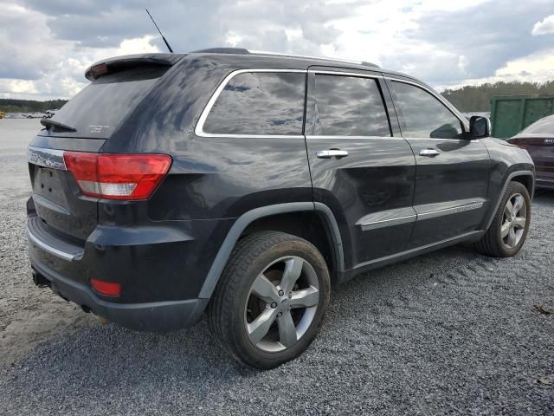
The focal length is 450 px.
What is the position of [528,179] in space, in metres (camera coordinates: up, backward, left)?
(0.30, -4.80, -2.69)

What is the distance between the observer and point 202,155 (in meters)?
2.30

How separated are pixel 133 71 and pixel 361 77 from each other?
1606 millimetres

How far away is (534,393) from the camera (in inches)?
94.5

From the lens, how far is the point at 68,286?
243 centimetres

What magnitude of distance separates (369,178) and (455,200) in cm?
121

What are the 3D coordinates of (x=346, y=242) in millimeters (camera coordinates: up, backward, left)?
(-226, -2969, -460)

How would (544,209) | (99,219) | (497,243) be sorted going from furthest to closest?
(544,209) → (497,243) → (99,219)

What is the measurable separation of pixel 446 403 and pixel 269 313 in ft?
3.43

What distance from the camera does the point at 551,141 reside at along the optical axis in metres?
7.17

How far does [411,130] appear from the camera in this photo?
3.54 m

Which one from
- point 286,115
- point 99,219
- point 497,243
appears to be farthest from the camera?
point 497,243

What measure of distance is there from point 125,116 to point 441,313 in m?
2.60

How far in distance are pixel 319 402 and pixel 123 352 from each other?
4.39 ft

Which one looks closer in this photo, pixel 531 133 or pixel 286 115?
pixel 286 115

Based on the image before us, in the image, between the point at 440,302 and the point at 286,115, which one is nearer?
the point at 286,115

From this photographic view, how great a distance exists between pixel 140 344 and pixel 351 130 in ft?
6.65

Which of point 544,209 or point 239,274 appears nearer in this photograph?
point 239,274

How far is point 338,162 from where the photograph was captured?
2857mm

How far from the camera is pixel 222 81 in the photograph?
2.50 meters

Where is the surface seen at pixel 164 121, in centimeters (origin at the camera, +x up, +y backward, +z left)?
(44, -228, 57)

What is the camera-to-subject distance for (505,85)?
21.5 m

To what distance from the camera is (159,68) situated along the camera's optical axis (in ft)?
8.25
